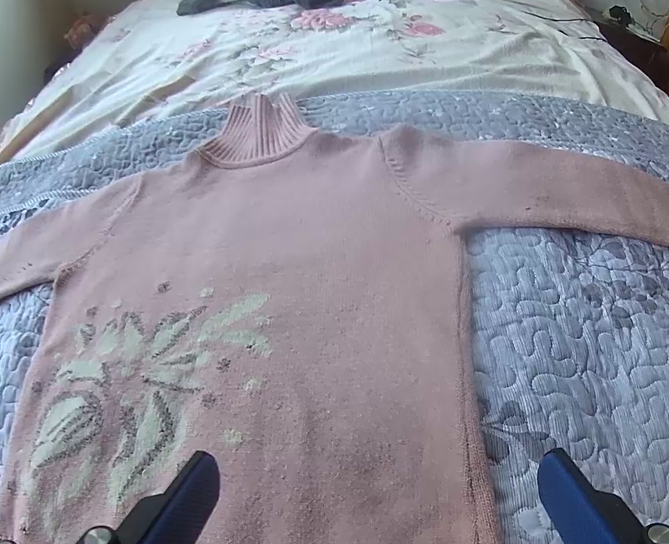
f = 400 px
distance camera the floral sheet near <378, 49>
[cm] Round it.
70

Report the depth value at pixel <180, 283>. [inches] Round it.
15

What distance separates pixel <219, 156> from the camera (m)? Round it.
0.51

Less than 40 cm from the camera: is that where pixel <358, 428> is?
Yes.

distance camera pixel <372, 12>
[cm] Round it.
83

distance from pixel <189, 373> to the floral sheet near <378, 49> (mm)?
691

